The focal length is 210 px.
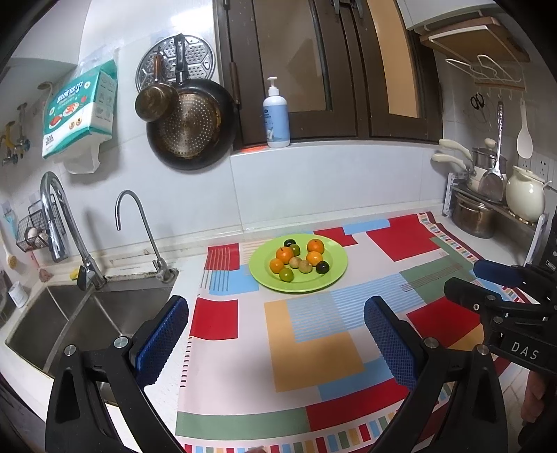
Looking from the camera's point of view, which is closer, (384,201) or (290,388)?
(290,388)

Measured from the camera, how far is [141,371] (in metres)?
0.057

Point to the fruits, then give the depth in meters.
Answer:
(299, 260), 0.452 meters

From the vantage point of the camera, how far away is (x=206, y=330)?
32.8 cm

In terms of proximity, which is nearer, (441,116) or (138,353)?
(138,353)

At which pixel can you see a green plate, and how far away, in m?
[334, 275], 0.408 m

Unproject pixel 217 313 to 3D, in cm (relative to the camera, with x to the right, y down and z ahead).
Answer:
(-11.0, 14.3, 37.0)

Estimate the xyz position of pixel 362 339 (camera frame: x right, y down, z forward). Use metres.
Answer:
(0.133, 0.158, 0.285)

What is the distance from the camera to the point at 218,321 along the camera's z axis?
0.351 meters

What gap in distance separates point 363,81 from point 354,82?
3.0cm

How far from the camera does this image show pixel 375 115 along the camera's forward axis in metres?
0.521

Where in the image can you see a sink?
[70,314]

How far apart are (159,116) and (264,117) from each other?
25.2 cm

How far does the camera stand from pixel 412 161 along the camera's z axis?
533 millimetres

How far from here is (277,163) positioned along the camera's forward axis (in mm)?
504

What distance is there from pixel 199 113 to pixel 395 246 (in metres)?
0.567

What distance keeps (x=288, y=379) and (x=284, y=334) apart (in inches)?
3.30

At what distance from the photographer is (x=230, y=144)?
0.458m

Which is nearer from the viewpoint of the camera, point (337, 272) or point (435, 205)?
point (337, 272)

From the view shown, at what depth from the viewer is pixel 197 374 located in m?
0.251
